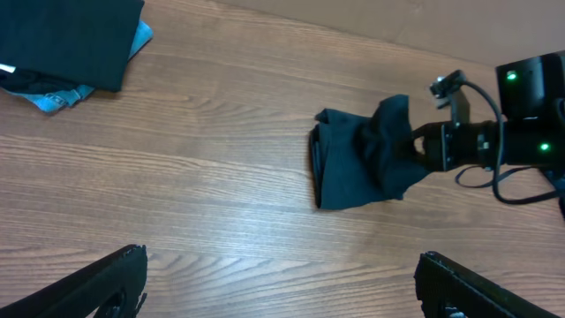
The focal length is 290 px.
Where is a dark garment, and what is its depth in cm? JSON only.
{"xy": [365, 170], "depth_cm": 54.7}
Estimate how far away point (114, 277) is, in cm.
7.8
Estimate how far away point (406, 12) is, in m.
0.651
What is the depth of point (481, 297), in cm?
6.6
